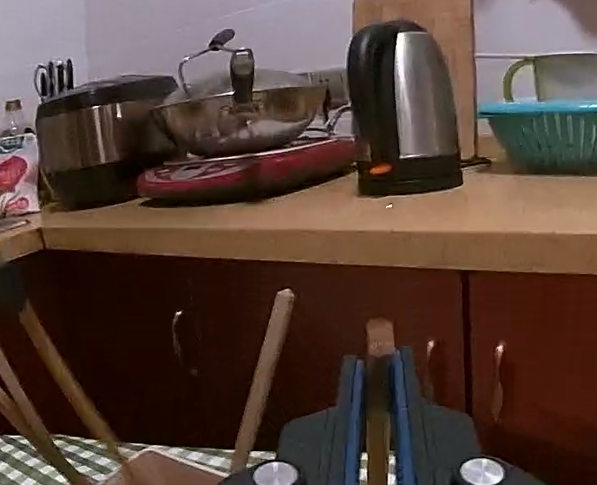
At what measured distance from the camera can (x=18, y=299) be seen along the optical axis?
174mm

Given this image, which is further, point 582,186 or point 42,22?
point 42,22

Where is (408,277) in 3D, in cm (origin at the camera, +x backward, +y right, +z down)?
(-52.7, 11.0, 3.5)

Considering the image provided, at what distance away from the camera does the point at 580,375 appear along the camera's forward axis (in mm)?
457

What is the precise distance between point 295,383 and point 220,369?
0.391ft

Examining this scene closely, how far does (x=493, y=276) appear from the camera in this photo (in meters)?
0.478

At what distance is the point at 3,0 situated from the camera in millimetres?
1262

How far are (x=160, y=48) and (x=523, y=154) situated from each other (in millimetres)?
1043

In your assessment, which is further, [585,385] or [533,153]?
[533,153]

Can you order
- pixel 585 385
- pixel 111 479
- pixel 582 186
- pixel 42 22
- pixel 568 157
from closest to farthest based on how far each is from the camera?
pixel 111 479 → pixel 585 385 → pixel 582 186 → pixel 568 157 → pixel 42 22

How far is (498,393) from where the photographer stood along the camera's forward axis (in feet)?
1.660

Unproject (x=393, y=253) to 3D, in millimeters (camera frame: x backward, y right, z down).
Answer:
(-512, 92, 11)

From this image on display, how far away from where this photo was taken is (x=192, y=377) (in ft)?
2.448

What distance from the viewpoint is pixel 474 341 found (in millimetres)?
508

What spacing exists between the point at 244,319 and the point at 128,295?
0.731 ft

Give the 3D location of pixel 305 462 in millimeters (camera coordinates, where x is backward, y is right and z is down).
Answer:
(-88, 0, 38)

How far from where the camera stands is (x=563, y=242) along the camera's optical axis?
42.1cm

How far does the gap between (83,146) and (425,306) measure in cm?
72.2

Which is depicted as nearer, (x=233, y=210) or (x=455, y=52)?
(x=233, y=210)

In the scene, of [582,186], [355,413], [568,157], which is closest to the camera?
[355,413]

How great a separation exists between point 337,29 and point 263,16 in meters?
0.202

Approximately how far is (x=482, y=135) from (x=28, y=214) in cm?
92.5

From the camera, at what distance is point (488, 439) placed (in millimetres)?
530
